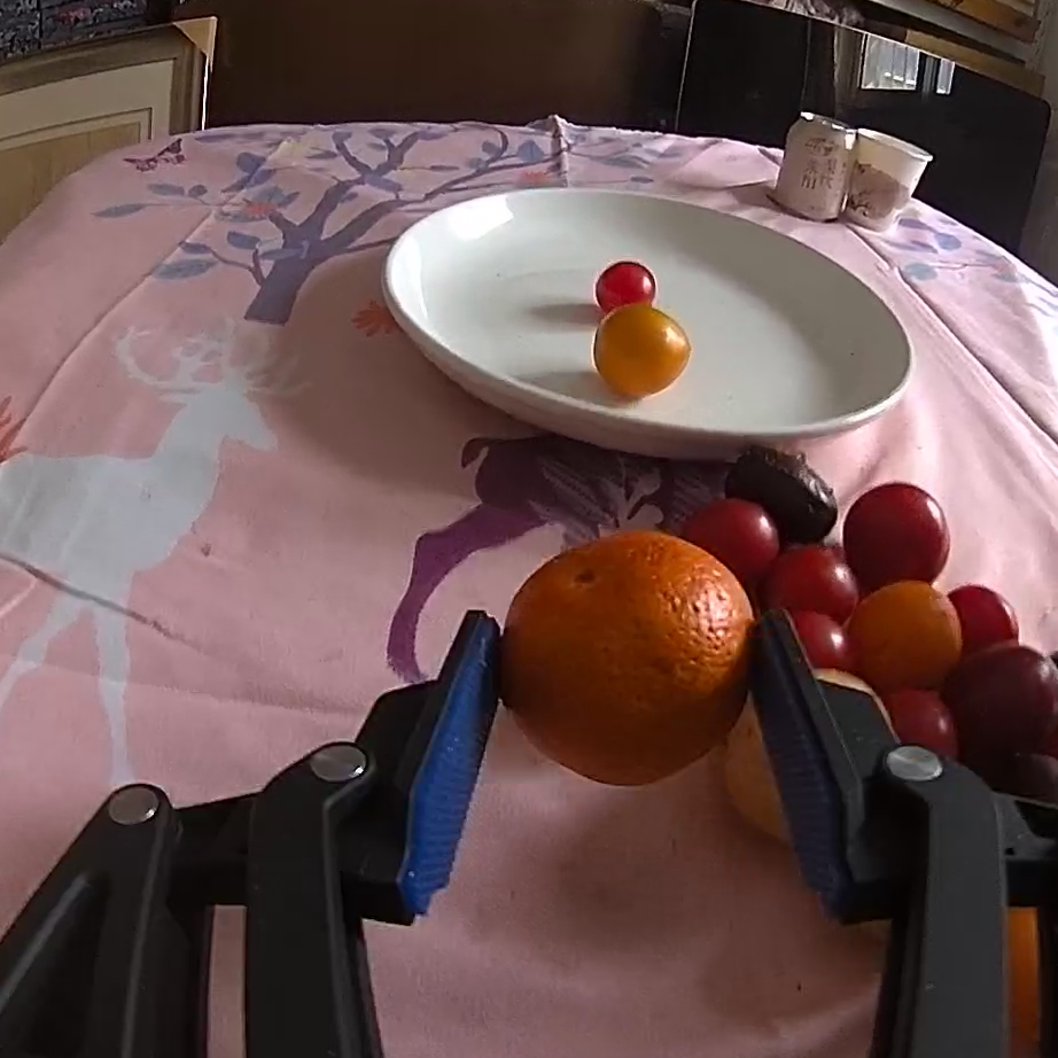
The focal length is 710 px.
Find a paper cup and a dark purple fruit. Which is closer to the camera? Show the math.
Paper cup: at (885, 169), depth ≈ 57.2 cm
Dark purple fruit: at (777, 480), depth ≈ 22.7 cm
Depths: 22.7 < 57.2
Closer to the camera: dark purple fruit
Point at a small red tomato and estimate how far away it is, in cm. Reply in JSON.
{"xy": [808, 578], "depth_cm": 20.6}
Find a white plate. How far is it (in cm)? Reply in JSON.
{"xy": [795, 350], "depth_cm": 36.1}
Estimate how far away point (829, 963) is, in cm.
13.0
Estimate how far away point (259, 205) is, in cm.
42.9
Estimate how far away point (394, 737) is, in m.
0.086
